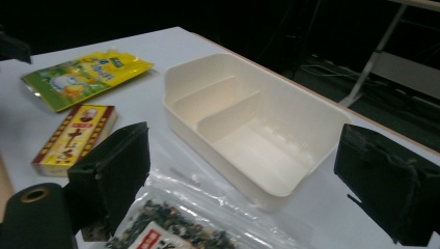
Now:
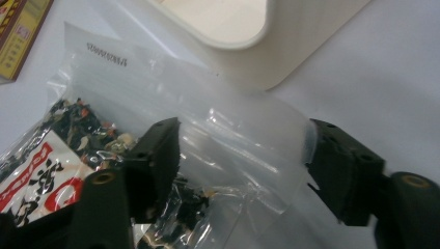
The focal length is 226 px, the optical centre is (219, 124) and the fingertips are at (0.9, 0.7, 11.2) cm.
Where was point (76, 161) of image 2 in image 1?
[184, 242]
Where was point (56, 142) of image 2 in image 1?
[160, 229]
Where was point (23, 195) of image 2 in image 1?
out of view
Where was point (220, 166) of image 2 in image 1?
out of view
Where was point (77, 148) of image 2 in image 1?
[179, 234]
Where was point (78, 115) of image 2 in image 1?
[168, 212]
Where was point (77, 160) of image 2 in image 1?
[184, 241]
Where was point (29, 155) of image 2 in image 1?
[137, 237]
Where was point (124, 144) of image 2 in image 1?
[208, 233]
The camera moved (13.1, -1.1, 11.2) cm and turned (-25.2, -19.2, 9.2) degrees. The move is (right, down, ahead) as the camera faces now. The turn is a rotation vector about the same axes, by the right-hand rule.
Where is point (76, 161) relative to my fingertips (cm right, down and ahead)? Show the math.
In image 1: (184, 242)
Lens distortion: small
Without the rotation = (184, 242) rotated by (25.2, 19.2, -9.2) degrees = (271, 131)
Shift in x = 271 − 76 = 195 px
Pixels from centre = 271 − 219 = 52 px
Depth = (focal length × move right − pixels from centre × move ahead) ÷ shift = (226 × 13.1 − 52 × 11.2) ÷ 195 = (2960.6 − 582.4) ÷ 195 = 2378.2 ÷ 195 = 12.2 cm
Right of the camera = (x − centre x) × depth ÷ focal length = (76 − 219) × 12.2 ÷ 226 = -7.7 cm
Down from the camera = (y − centre y) × depth ÷ focal length = (161 − 124) × 12.2 ÷ 226 = 2.0 cm
From the fingertips = (right, down, depth) − fingertips = (-7.7, 2.0, 12.2) − (0.9, 0.7, 11.2) = (-8.6, 1.3, 1.0) cm
Between the fingers? no
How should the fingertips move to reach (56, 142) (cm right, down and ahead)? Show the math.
In image 1: (160, 229)
Lens distortion: small
Without the rotation = (160, 229) rotated by (25.2, 19.2, -9.2) degrees = (248, 123)
Shift in x = 248 − 56 = 192 px
Pixels from centre = 248 − 219 = 29 px
Depth = (focal length × move right − pixels from centre × move ahead) ÷ shift = (226 × 13.1 − 29 × 11.2) ÷ 192 = (2960.6 − 324.8) ÷ 192 = 2635.8 ÷ 192 = 13.7 cm
Right of the camera = (x − centre x) × depth ÷ focal length = (56 − 219) × 13.7 ÷ 226 = -9.9 cm
Down from the camera = (y − centre y) × depth ÷ focal length = (142 − 124) × 13.7 ÷ 226 = 1.1 cm
From the fingertips = (right, down, depth) − fingertips = (-9.9, 1.1, 13.7) − (0.9, 0.7, 11.2) = (-10.8, 0.4, 2.5) cm
Between the fingers? no
